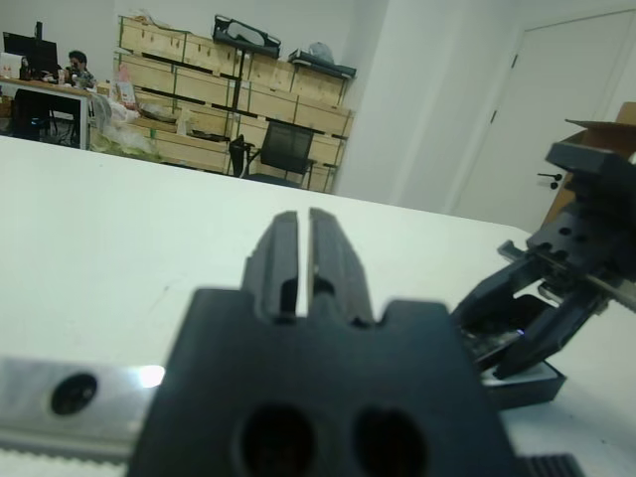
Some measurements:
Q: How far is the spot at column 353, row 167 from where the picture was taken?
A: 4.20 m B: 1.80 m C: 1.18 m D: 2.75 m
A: D
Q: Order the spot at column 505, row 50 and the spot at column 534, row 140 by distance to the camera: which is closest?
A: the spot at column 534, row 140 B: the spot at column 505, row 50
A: A
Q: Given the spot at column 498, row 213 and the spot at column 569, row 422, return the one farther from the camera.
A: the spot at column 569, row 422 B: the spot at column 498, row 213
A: B
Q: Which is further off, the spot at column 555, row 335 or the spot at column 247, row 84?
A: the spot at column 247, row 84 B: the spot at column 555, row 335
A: A
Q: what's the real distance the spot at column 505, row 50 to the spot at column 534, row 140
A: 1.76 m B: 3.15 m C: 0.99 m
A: C
